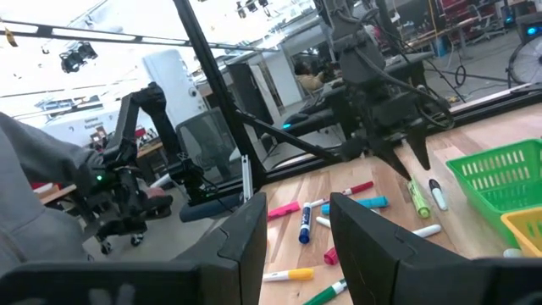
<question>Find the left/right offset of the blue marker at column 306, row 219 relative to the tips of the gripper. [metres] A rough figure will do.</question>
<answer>Just about 0.05 metres right.</answer>
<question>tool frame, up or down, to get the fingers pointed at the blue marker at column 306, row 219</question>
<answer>It's down in the gripper's frame.</answer>
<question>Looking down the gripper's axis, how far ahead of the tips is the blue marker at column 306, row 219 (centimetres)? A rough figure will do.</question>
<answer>It's 34 centimetres.</answer>
